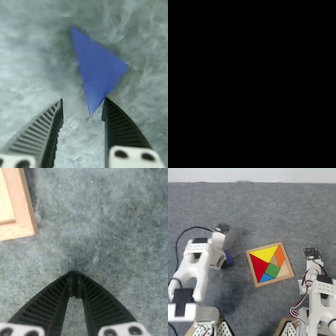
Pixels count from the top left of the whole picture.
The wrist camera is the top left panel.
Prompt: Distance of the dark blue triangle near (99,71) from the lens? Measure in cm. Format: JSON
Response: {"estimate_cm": 12.0}

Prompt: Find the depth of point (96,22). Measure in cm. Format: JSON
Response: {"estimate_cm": 10.7}

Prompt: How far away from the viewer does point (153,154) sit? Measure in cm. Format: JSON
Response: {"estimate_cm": 7.5}

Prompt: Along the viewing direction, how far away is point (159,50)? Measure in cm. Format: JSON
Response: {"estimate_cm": 11.7}

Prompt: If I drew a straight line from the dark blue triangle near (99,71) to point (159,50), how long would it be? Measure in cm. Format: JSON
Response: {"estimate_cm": 4.6}

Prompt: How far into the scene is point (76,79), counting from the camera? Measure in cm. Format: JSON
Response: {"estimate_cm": 12.4}

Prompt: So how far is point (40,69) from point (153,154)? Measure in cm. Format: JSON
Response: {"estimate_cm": 9.1}

